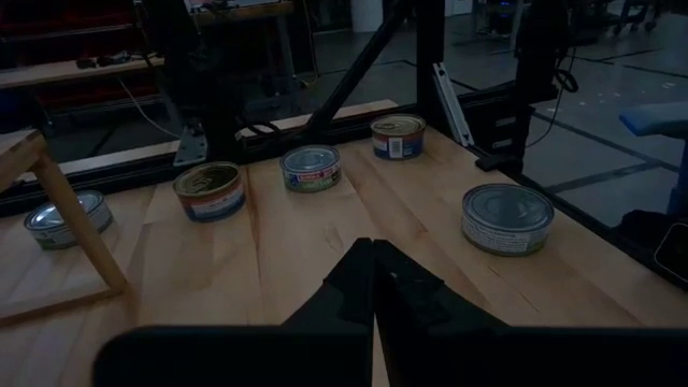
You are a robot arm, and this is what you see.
Distance of the spot at <361, 18> from the lens?

4.64 meters

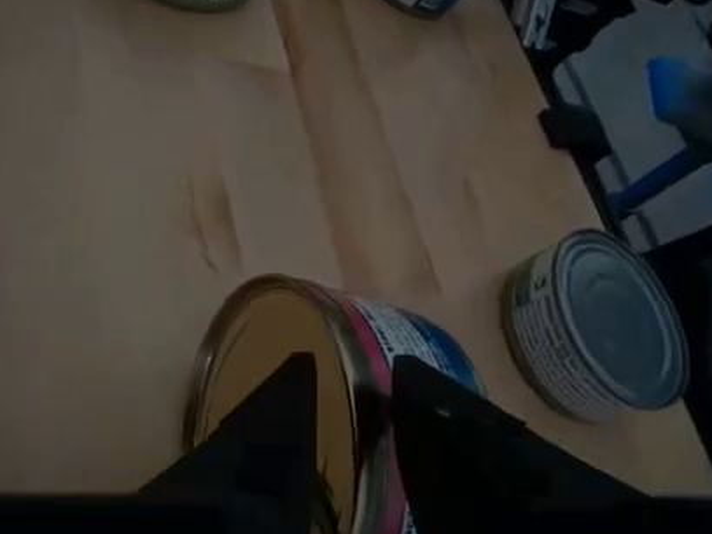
Distance of the spot at <427, 200> from the lens?

0.28 meters

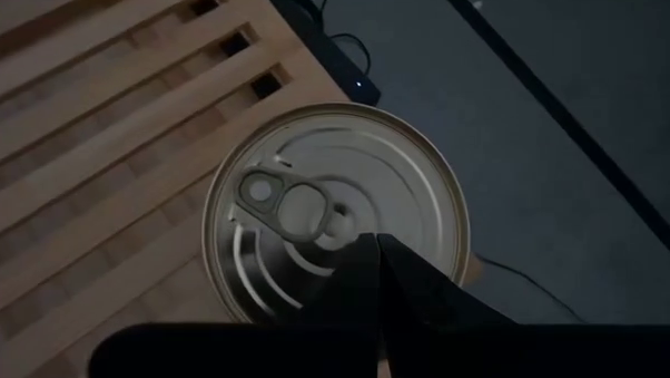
Distance of the spot at <71, 291> from the lens?

0.15 meters

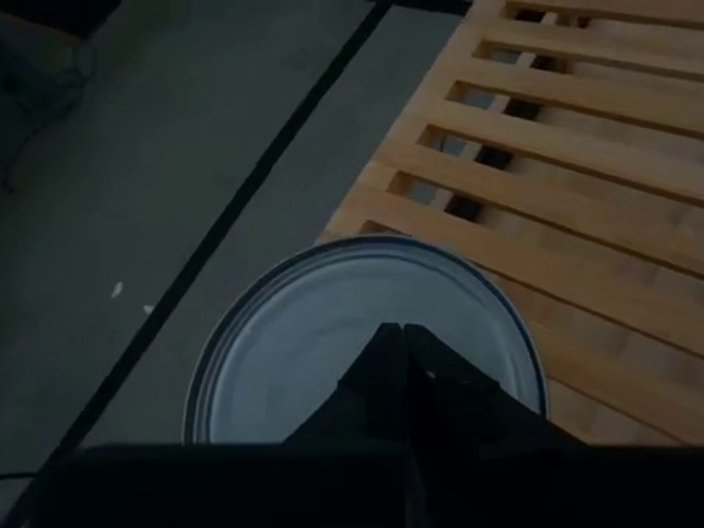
Distance of the spot at <211, 245> from the lens?

1.28 meters

